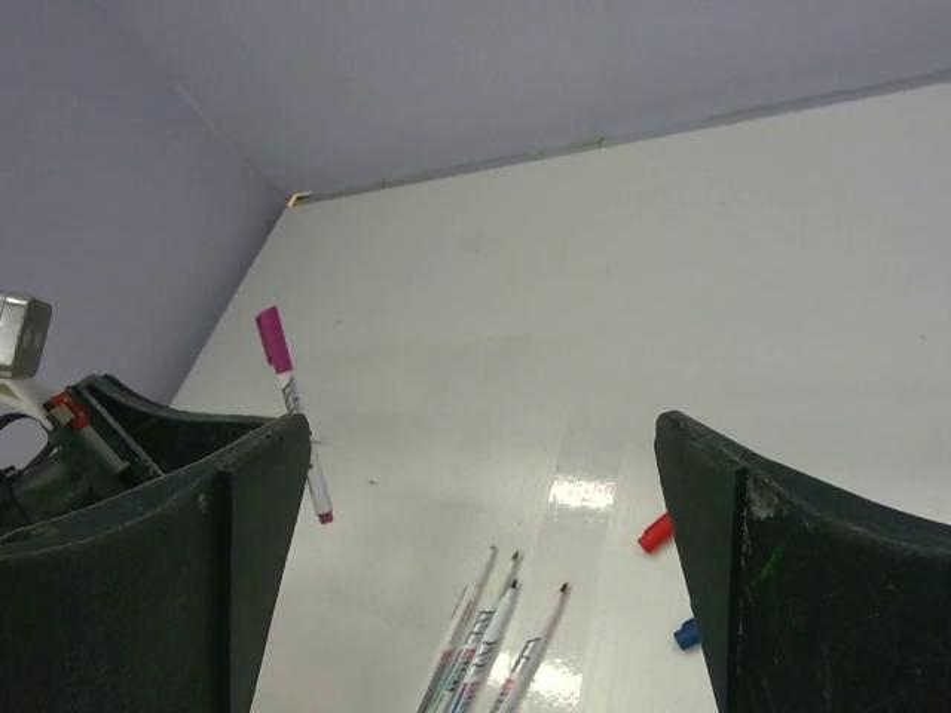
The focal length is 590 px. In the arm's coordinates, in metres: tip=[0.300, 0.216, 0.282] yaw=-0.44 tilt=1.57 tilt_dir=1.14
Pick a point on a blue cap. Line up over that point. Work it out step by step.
Blue cap: at (685, 645)
Going straight down, the gripper lands at: (695, 648)
Error right in the picture ≈ -0.004 m
Error up in the picture ≈ 0.000 m
Picture right, in the arm's axes = (cos(yaw), sin(yaw)) = (cos(-0.44), sin(-0.44)) = (0.905, -0.426)
Picture up, in the arm's axes = (-sin(yaw), cos(yaw)) = (0.426, 0.905)
Move = error right × picture right + error up × picture up = -0.004 × (0.905, -0.426) + 0.000 × (0.426, 0.905) = (-0.004, 0.002) m
Target = tip + move = (0.300, 0.216) + (-0.004, 0.002) = (0.296, 0.218) m
Distance to move = √((-0.004)² + 0.002²) = 0.004 m
Already lined up (within 0.02 m)? 0.004 < 0.02, so yes
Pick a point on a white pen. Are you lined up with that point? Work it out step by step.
White pen: at (513, 691)
Going straight down, the gripper lands at: (695, 648)
Error right in the picture ≈ -0.114 m
Error up in the picture ≈ -0.015 m
Picture right, in the arm's axes = (cos(yaw), sin(yaw)) = (cos(-0.44), sin(-0.44)) = (0.905, -0.426)
Picture up, in the arm's axes = (-sin(yaw), cos(yaw)) = (0.426, 0.905)
Move = error right × picture right + error up × picture up = -0.114 × (0.905, -0.426) + (-0.015) × (0.426, 0.905) = (-0.110, 0.035) m
Target = tip + move = (0.300, 0.216) + (-0.110, 0.035) = (0.190, 0.251) m
Distance to move = √((-0.110)² + 0.035²) = 0.115 m
Lined up (within 0.02 m)? 0.115 ≥ 0.02, so no
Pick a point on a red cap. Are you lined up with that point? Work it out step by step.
Red cap: at (659, 534)
Going straight down, the gripper lands at: (695, 648)
Error right in the picture ≈ -0.007 m
Error up in the picture ≈ 0.066 m
Picture right, in the arm's axes = (cos(yaw), sin(yaw)) = (cos(-0.44), sin(-0.44)) = (0.905, -0.426)
Picture up, in the arm's axes = (-sin(yaw), cos(yaw)) = (0.426, 0.905)
Move = error right × picture right + error up × picture up = -0.007 × (0.905, -0.426) + 0.066 × (0.426, 0.905) = (0.022, 0.063) m
Target = tip + move = (0.300, 0.216) + (0.022, 0.063) = (0.322, 0.279) m
Distance to move = √(0.022² + 0.063²) = 0.067 m
Lined up (within 0.02 m)? 0.067 ≥ 0.02, so no
